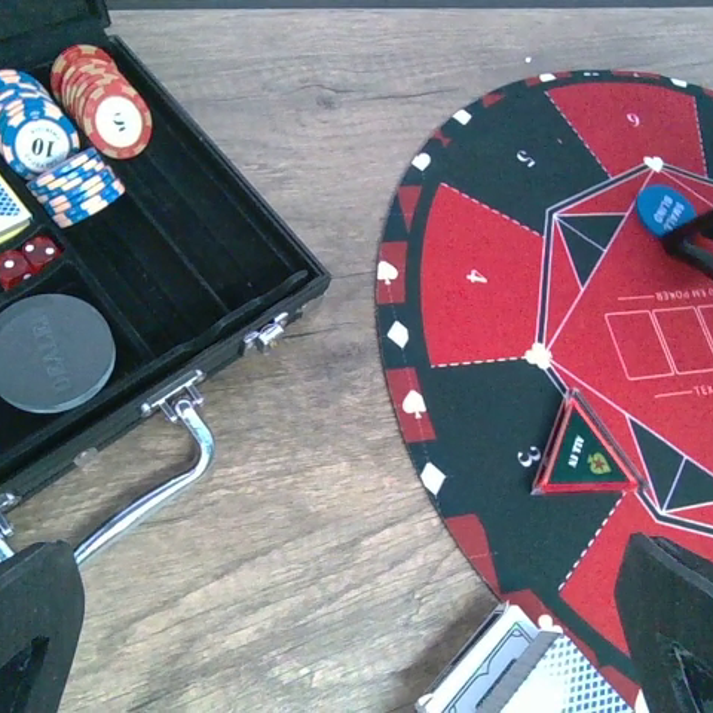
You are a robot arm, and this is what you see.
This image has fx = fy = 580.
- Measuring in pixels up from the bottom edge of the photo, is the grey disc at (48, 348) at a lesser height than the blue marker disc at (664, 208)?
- Yes.
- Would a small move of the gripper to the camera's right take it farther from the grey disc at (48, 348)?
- Yes.
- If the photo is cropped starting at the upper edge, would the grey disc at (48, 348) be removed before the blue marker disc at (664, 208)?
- No.
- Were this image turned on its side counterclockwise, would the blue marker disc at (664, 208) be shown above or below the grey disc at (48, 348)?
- Above.
